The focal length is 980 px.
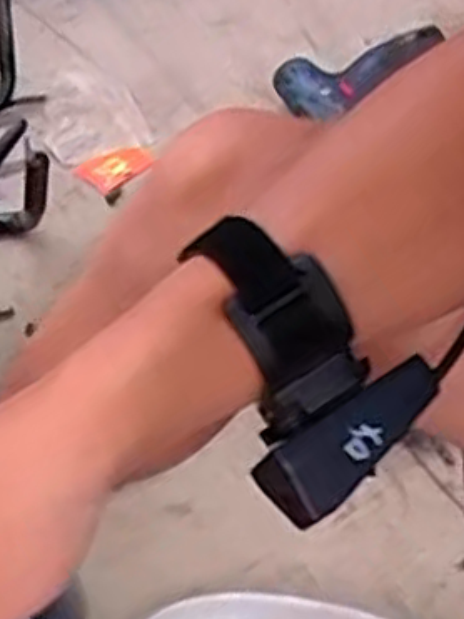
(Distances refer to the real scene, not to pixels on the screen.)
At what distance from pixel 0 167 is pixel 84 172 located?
0.089 meters

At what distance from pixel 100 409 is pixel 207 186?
0.132 metres

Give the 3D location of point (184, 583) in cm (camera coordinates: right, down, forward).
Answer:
(-3.5, 19.8, 71.6)

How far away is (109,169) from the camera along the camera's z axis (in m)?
1.008

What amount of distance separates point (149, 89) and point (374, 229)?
2.635ft

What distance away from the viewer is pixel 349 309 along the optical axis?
0.331 metres

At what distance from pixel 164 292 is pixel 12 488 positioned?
7.8cm

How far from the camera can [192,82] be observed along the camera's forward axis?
1095 mm

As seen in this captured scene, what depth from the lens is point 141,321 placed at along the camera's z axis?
0.313 meters

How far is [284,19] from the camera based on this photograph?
115.8 centimetres

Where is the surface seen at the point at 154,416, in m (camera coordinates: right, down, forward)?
(-0.024, 0.033, 0.304)

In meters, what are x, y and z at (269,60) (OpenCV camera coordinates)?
(0.042, -0.283, 1.119)

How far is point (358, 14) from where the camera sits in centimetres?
116.1

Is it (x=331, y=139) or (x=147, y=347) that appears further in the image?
(x=331, y=139)

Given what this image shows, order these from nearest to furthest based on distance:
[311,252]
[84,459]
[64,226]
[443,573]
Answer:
1. [84,459]
2. [311,252]
3. [443,573]
4. [64,226]

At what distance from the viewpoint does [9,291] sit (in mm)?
906

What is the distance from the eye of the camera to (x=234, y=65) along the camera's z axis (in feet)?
3.633

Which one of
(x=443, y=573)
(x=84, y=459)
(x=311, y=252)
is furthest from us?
(x=443, y=573)

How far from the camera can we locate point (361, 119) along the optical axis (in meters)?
0.351

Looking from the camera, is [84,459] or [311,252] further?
[311,252]

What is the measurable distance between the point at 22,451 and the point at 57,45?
0.938 meters

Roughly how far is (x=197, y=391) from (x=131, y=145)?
747 millimetres

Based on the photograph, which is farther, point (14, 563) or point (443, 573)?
point (443, 573)
